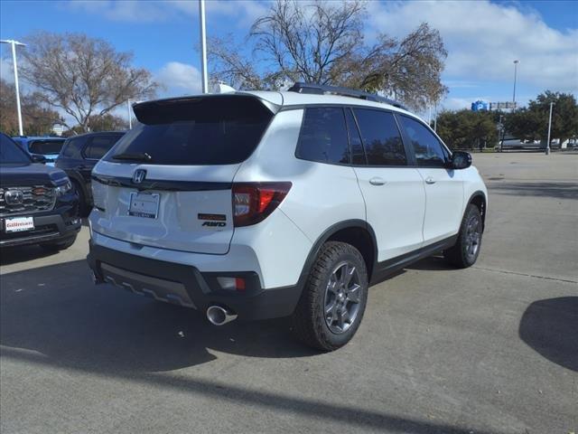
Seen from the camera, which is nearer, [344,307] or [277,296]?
[277,296]

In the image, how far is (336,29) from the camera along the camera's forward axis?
2073 centimetres

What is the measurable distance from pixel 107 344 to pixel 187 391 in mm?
1082

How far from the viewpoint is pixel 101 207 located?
3764 millimetres

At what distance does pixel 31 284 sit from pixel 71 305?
1.09 m

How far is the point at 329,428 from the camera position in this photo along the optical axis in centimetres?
269

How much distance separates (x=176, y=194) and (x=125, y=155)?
0.76 meters

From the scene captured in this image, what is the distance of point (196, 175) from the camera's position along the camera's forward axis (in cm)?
300

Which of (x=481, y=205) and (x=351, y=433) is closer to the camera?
(x=351, y=433)

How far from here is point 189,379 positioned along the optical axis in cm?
328

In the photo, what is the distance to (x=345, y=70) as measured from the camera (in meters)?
20.3

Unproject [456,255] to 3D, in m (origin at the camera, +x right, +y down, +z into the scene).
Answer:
(1.97, 0.45, 5.64)

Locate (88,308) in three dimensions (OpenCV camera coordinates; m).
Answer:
(-1.95, 0.89, 4.65)

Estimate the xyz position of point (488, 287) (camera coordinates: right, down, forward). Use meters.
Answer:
(2.10, 0.75, 5.05)

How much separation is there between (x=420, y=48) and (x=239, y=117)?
1926cm

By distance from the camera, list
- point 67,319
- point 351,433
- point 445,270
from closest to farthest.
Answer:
1. point 351,433
2. point 67,319
3. point 445,270

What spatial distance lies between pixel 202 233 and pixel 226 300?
1.45 feet

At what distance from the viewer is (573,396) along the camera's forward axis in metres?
2.96

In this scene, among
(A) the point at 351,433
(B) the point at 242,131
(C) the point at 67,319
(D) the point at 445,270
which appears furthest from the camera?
(D) the point at 445,270

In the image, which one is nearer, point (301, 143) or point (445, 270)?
point (301, 143)

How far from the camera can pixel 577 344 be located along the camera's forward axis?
366 cm

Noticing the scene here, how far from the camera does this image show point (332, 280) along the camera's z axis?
349cm

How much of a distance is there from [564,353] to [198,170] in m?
2.93
